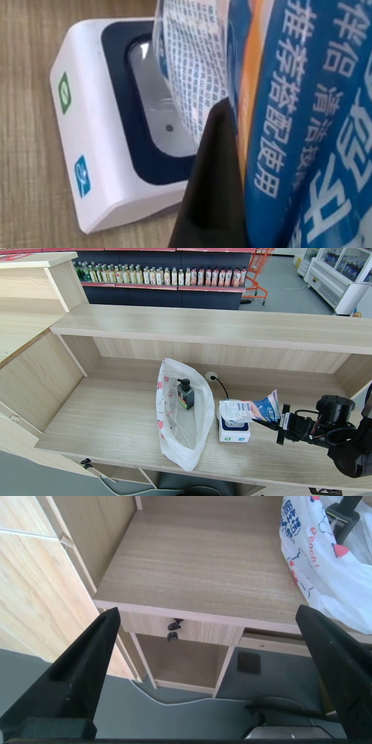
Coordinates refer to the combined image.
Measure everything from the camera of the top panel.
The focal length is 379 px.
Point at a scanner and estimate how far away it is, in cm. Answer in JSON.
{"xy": [115, 125], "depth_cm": 16.8}
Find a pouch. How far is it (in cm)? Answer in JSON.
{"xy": [371, 101], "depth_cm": 5.7}
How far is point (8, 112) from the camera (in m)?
0.201
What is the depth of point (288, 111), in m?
0.068
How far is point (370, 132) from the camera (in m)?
0.058
